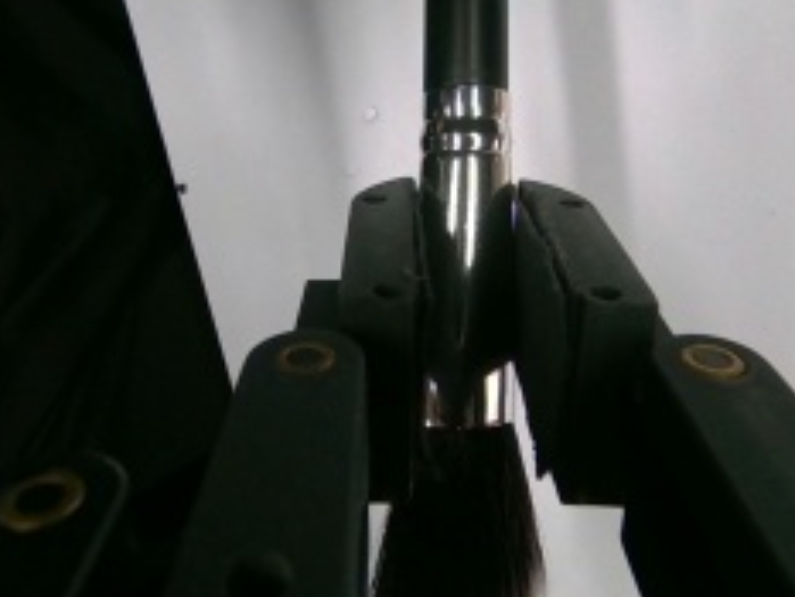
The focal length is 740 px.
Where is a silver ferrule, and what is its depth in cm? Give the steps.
Pixel: (465, 134)
Edges: (465, 86), (465, 424)
Size in pixels = 424 - 86 = 338 px
True size ~ 3.8 cm
Distance = focal length * true size / size in pixels = 740 * 3.8 / 338 = 8.3 cm
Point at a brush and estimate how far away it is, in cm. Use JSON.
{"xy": [458, 561], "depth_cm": 7.9}
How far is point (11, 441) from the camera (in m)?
0.302
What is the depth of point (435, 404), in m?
0.085
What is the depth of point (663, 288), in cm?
18.6
